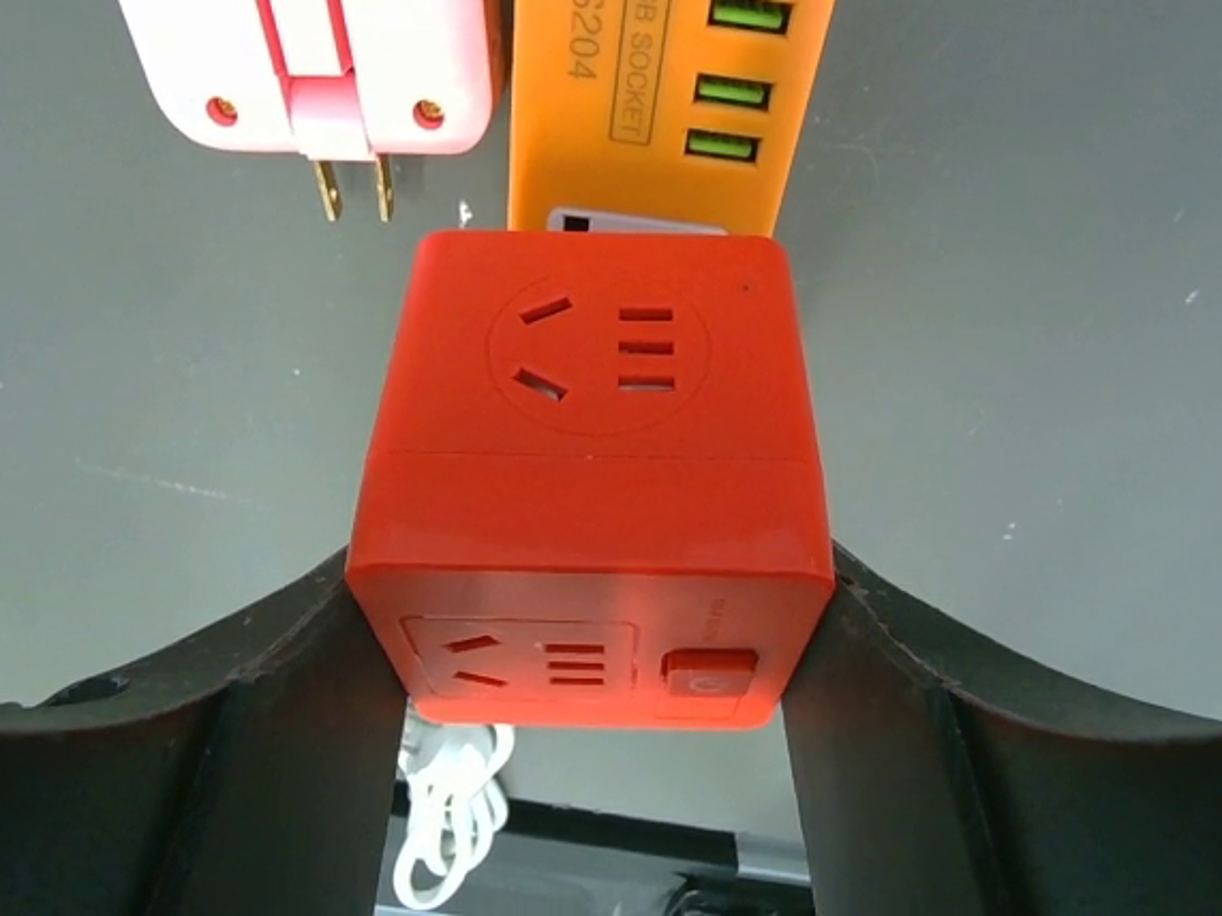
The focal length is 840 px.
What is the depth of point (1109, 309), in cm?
19.4
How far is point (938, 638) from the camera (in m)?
0.089
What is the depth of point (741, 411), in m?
0.112
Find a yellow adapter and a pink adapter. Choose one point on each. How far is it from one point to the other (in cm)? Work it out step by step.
Yellow adapter: pixel (673, 7), depth ~ 12.6 cm
Pink adapter: pixel (315, 22), depth ~ 14.4 cm
Difference in the image plane ~ 6.1 cm
Depth difference = 14.4 - 12.6 = 1.8 cm
Distance = sqrt(difference in the image plane**2 + depth difference**2) = sqrt(6.1**2 + 1.8**2) = 6.4 cm
